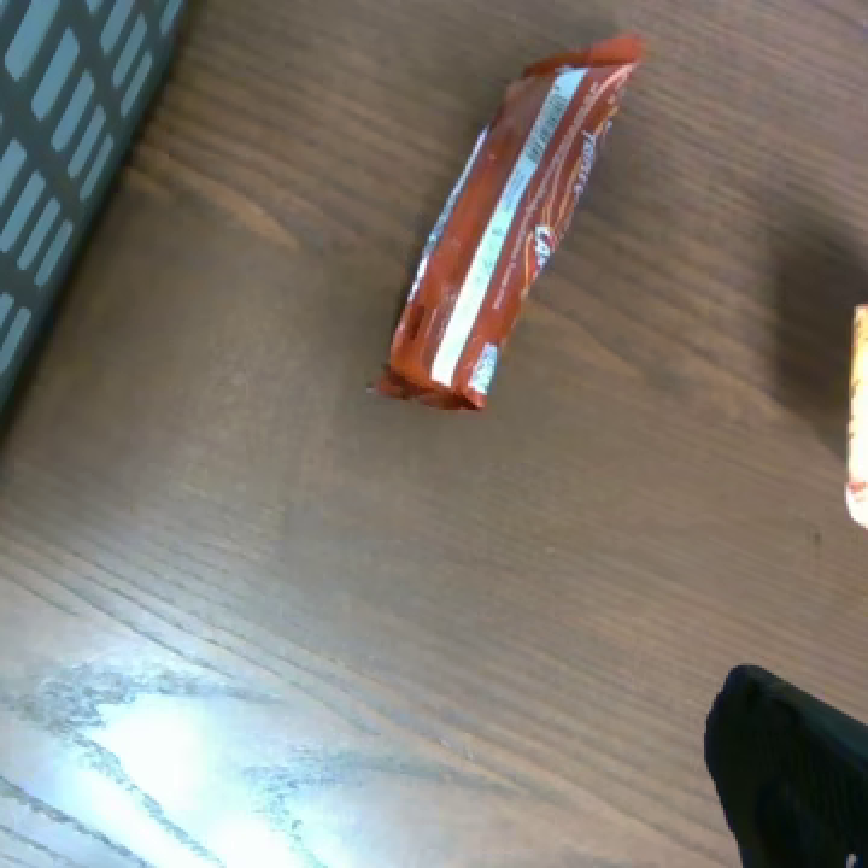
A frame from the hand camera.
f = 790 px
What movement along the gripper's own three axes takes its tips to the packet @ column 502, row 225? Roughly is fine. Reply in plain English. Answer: Your fingertips get to the packet @ column 502, row 225 if you move the hand 7 centimetres to the right, 1 centimetre up and 24 centimetres forward.
